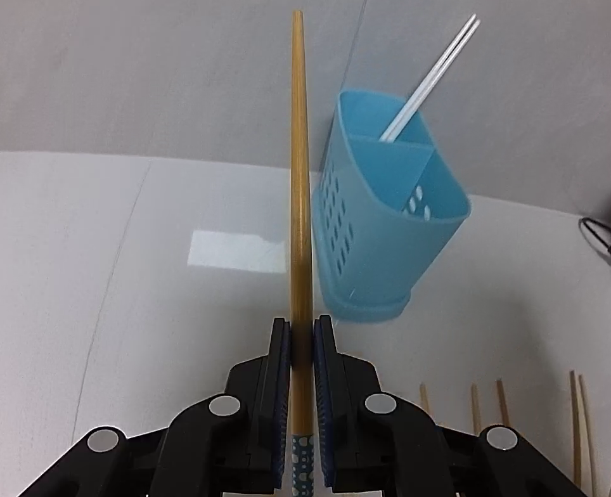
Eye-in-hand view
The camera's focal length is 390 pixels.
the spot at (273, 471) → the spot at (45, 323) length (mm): 292
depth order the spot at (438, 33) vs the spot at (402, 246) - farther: spot at (438, 33)
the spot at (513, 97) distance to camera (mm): 365
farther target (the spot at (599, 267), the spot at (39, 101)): spot at (599, 267)
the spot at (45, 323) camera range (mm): 271
